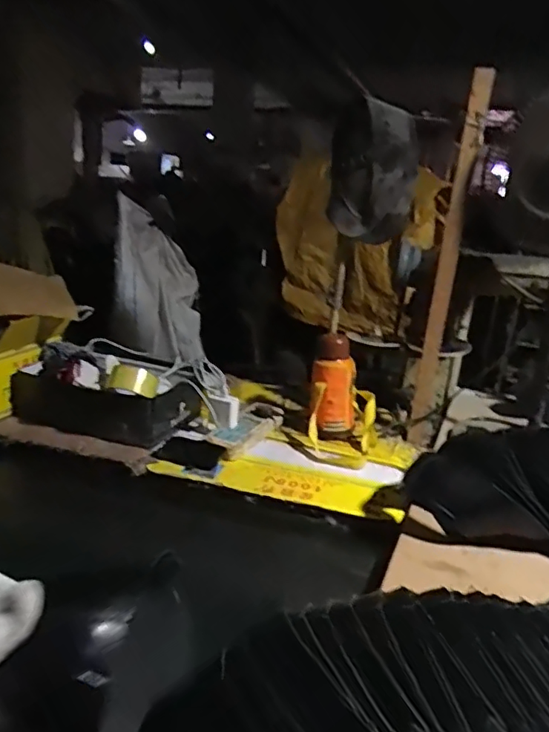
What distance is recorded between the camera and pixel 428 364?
3.819 ft

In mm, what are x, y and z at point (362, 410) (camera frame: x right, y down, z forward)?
(185, 93, 1208)

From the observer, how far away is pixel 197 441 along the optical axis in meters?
1.065

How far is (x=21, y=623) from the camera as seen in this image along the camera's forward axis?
33.5 centimetres

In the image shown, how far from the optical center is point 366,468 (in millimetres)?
1032

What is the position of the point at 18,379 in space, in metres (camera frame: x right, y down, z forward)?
(-0.505, 0.027, 1.132)

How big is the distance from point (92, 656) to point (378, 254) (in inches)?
83.99

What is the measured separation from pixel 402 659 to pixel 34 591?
0.267 metres

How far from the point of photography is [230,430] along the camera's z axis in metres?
1.100

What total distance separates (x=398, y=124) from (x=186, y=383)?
0.625m

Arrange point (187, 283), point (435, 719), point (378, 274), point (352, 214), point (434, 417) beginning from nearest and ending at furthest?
point (435, 719), point (352, 214), point (434, 417), point (187, 283), point (378, 274)

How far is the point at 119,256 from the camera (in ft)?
5.939

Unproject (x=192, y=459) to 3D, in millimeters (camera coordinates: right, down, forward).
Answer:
(-148, 169, 1032)

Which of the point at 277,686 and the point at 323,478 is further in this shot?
the point at 323,478

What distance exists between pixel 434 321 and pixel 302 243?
1602 mm

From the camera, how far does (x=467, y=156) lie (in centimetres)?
104.1

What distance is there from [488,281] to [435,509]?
68.3 cm

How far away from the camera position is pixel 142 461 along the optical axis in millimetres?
1020

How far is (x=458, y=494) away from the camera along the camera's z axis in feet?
2.635

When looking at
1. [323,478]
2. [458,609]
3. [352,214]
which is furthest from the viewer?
[352,214]

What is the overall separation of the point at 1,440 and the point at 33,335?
0.676 feet

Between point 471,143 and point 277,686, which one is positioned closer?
point 277,686

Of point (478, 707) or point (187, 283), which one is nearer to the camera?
point (478, 707)
